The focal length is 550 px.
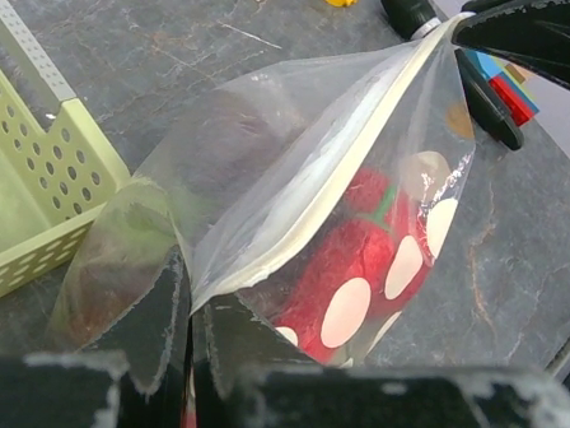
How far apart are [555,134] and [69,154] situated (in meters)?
0.677

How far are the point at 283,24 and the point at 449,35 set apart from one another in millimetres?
309

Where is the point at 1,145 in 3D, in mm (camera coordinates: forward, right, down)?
(321, -177, -43)

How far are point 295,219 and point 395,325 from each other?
0.320 m

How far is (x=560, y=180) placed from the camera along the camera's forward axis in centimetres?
70.3

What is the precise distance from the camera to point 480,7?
28.9 centimetres

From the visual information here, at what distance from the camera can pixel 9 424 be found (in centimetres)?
3.0

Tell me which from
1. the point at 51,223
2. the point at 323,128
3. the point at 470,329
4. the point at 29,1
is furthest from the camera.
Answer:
the point at 470,329

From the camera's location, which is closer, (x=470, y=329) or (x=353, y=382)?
(x=353, y=382)

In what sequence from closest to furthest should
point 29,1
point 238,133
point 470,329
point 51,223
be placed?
point 238,133 < point 51,223 < point 29,1 < point 470,329

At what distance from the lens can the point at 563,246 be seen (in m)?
0.626

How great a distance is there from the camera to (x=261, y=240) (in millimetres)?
131

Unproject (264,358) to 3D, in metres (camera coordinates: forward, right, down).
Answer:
(0.078, -0.003, 0.020)

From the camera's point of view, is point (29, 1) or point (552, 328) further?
point (552, 328)

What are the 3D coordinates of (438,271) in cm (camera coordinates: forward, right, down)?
(49.6, 12.8, 4.9)

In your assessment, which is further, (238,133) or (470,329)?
(470,329)

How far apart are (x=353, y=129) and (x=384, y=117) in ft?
0.057

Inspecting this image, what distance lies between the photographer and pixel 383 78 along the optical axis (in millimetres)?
201

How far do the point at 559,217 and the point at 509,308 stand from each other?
18.4cm

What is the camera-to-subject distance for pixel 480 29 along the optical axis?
0.941ft

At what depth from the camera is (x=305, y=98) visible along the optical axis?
22.9 centimetres

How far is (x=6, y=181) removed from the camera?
1.039 feet

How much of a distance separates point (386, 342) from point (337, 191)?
0.295 meters
